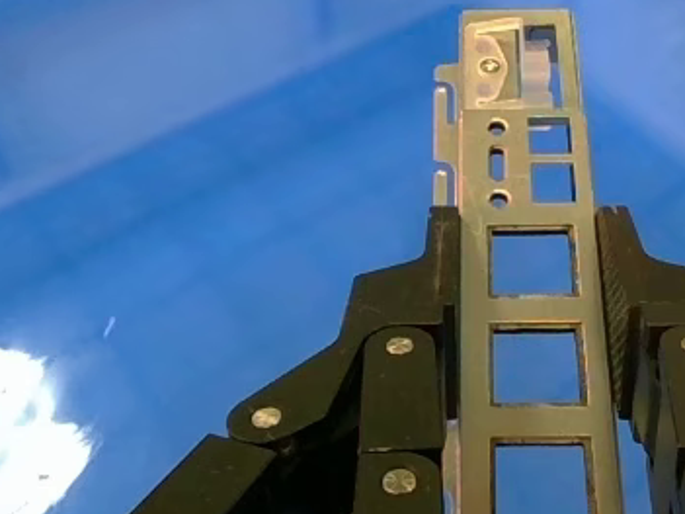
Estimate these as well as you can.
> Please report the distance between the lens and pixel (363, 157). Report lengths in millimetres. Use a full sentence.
Pixel (363, 157) is at a depth of 305mm.
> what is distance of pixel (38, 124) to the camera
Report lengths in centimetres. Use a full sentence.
Measured from the camera, pixel (38, 124) is 29cm away.
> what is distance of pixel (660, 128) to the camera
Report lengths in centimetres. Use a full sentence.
The distance from the camera to pixel (660, 128) is 29cm.
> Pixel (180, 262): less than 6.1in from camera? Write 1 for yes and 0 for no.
0
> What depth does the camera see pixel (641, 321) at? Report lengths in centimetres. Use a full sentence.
Pixel (641, 321) appears at a camera distance of 13cm.
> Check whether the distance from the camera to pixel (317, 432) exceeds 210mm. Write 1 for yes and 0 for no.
0
